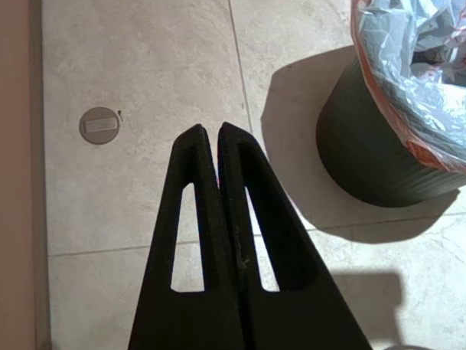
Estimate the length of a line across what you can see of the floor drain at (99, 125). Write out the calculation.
True size ≈ 5.7 cm
Endpoints: (79, 125), (118, 125)
Apparent size = 118 − 79 = 39 px
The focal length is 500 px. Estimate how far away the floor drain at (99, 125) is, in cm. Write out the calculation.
Depth = focal length × true size ÷ apparent size = 500 × 5.7 ÷ 39 = 73.1 cm
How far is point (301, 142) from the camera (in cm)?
72.8
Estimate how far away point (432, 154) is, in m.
0.427
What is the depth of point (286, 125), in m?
0.739
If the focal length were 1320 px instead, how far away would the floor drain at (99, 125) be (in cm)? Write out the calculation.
Depth = focal length × true size ÷ apparent size = 1320 × 5.7 ÷ 39 = 192.9 cm
